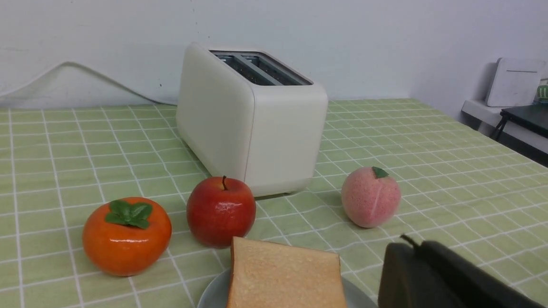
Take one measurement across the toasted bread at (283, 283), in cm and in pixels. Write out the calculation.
Actual size ≈ 11.0 cm
Edges: (230, 283), (342, 283)
Apparent size = 342 - 230 = 112 px
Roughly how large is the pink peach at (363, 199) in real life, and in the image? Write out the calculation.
Actual size ≈ 7.5 cm
Edges: (345, 212), (394, 179)
Apparent size = √((394 - 345)² + (212 - 179)²) = 59 px
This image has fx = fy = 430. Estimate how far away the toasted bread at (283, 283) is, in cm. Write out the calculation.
Depth = focal length · actual size / apparent size = 430 · 11.0 / 112 = 42.2 cm
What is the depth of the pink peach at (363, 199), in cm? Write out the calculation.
Depth = focal length · actual size / apparent size = 430 · 7.5 / 59 = 54.7 cm
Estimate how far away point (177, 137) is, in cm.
71.2
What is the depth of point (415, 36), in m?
1.060
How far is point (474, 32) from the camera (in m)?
1.149
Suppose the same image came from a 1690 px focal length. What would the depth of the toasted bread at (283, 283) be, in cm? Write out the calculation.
Depth = focal length · actual size / apparent size = 1690 · 11.0 / 112 = 166.0 cm
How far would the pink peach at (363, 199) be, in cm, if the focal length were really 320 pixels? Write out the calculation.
Depth = focal length · actual size / apparent size = 320 · 7.5 / 59 = 40.7 cm
